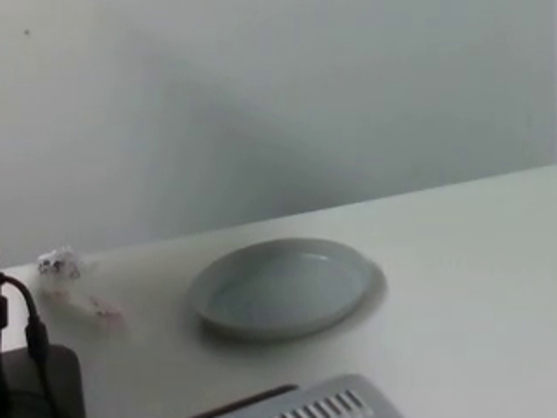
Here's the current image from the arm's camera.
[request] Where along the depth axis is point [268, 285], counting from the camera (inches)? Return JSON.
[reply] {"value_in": 41.3}
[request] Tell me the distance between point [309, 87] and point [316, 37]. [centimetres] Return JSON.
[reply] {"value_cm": 6.3}
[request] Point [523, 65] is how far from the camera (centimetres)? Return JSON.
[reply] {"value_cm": 127.4}
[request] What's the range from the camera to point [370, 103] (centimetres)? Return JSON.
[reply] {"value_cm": 126.8}
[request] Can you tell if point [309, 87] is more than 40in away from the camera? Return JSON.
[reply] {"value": true}
